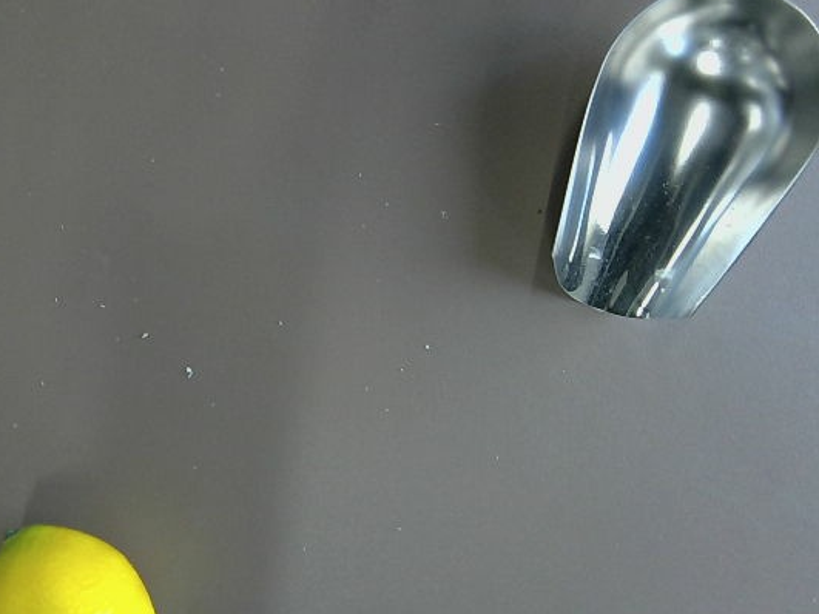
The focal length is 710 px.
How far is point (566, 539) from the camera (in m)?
0.335
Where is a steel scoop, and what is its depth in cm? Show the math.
Location: (710, 111)
Edges: (622, 33), (808, 157)
Apparent size = √((808 − 622)² + (157 − 33)²) = 224 px
True size ≈ 9.4 cm
Distance from the camera = focal length × true size ÷ apparent size = 710 × 9.4 ÷ 224 = 29.8 cm
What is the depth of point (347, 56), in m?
0.338
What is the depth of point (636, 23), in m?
0.294
